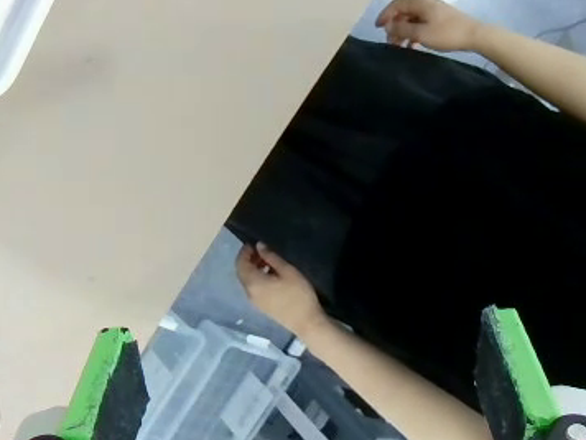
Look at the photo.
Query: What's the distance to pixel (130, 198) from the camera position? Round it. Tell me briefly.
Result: In camera coordinates, pixel (130, 198) has a depth of 20 inches.
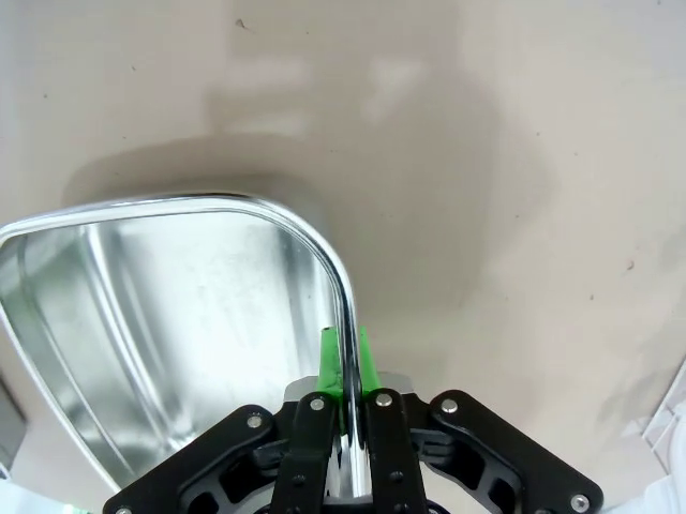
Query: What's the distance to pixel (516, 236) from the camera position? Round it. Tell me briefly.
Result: In camera coordinates, pixel (516, 236) has a depth of 6 inches.
